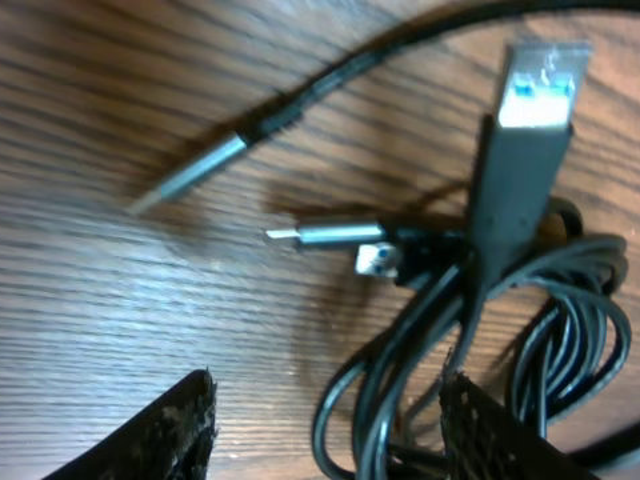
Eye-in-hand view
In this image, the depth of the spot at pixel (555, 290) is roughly 13 centimeters.
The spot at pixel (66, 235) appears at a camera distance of 10 centimeters.
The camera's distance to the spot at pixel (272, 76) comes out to 10 centimeters.
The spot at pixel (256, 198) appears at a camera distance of 11 centimeters.
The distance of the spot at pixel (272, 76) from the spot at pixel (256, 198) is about 3 centimeters.
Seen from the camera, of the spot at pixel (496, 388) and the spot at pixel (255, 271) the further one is the spot at pixel (496, 388).
